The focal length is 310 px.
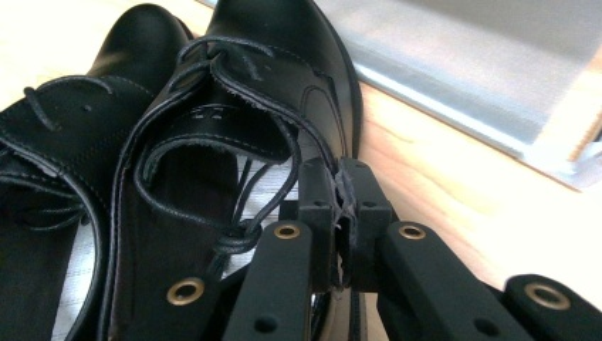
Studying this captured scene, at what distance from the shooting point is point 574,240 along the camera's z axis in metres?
0.16

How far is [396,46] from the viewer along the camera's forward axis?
22.8 cm

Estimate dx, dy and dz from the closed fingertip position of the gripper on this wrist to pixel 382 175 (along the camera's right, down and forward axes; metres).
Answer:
(0.042, -0.003, 0.080)

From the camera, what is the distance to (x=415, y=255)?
65 mm

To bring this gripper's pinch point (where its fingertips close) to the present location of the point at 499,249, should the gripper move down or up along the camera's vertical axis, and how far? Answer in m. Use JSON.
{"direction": "down", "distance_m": 0.036}

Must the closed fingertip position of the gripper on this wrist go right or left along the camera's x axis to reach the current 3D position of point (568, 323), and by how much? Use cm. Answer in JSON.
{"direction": "right", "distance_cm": 3.5}

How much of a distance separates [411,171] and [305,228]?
0.14 metres

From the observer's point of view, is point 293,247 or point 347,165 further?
point 347,165

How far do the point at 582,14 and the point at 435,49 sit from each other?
9.8 centimetres

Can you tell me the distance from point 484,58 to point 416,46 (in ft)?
0.15

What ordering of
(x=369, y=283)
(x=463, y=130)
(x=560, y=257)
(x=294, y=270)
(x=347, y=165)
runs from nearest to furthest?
(x=294, y=270) < (x=369, y=283) < (x=347, y=165) < (x=560, y=257) < (x=463, y=130)

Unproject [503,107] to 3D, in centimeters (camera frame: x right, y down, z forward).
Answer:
(12.7, -3.9, 19.2)

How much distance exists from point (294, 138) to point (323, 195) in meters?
0.03

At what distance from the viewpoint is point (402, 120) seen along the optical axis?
0.20m

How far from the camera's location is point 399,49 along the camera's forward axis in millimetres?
226

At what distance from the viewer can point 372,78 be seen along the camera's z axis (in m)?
0.22

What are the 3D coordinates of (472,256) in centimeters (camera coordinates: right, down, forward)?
(9.2, 4.6, 16.5)

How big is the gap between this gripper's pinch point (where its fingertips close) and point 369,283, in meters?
0.04

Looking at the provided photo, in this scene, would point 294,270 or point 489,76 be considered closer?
point 294,270

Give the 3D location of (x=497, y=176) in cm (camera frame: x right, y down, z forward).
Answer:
(11.5, 0.4, 17.9)

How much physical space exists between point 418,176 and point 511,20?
0.14 m

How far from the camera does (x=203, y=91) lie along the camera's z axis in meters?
0.11

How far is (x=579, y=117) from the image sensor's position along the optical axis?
0.18m

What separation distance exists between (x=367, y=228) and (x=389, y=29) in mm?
206

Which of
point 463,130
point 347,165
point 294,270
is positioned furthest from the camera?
point 463,130

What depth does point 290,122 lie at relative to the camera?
0.11 metres

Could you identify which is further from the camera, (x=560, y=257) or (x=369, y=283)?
(x=560, y=257)
